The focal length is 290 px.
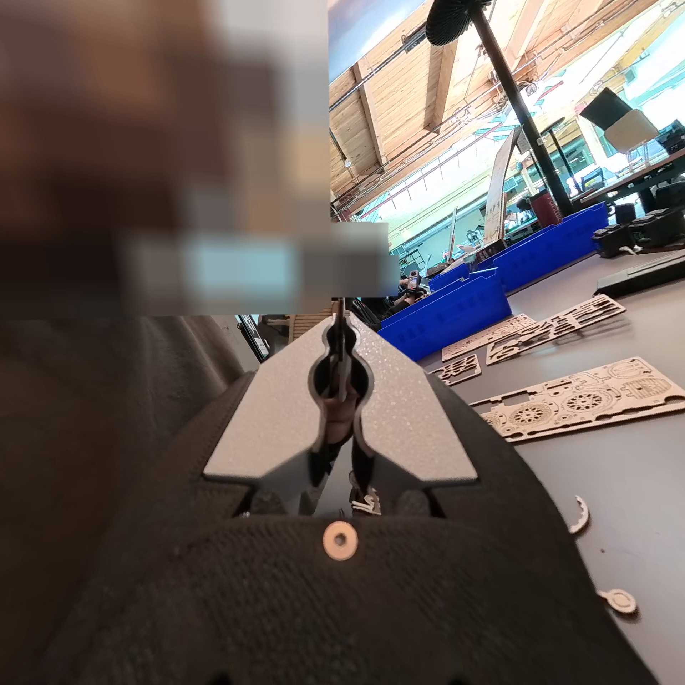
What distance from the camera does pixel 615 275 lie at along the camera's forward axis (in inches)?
16.94

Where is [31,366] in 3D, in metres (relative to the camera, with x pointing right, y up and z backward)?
(-0.193, -0.015, -0.178)

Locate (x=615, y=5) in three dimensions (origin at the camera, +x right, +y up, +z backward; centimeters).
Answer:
(397.8, 490.7, -418.0)

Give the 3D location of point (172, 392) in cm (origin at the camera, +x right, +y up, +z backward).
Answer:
(-15.8, -4.7, -26.6)

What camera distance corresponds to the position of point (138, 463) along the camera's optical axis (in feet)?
0.696

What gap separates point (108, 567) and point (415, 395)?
0.248ft

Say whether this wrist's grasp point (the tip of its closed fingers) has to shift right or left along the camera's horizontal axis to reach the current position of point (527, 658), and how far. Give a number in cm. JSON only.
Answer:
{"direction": "right", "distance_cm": 2.5}

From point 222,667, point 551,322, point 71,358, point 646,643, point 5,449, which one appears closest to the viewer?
point 222,667

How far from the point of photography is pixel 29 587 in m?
0.135

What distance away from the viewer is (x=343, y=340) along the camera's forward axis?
127 mm

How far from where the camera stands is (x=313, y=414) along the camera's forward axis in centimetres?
7.9

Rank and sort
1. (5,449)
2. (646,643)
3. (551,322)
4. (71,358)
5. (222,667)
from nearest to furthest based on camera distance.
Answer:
(222,667)
(646,643)
(5,449)
(71,358)
(551,322)

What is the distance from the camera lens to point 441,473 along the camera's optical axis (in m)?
0.065

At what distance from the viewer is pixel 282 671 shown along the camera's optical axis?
0.122ft

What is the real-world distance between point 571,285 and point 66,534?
29.99 inches

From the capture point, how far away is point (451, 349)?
591mm

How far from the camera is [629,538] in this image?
0.473 feet

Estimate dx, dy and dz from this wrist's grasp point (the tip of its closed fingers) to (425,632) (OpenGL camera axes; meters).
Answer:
(0.012, -0.055, 0.112)

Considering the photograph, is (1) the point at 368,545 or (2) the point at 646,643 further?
(2) the point at 646,643

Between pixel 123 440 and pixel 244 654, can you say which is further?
pixel 123 440

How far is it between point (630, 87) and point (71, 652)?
7.014m

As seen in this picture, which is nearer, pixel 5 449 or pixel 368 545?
pixel 368 545

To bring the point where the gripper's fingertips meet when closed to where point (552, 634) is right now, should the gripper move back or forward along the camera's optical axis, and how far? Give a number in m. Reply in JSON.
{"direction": "back", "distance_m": 0.112}

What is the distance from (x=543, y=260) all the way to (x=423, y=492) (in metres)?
0.921

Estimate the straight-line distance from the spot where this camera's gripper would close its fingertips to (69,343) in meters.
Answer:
0.201

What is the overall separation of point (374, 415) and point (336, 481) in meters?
0.306

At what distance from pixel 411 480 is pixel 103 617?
0.057 metres
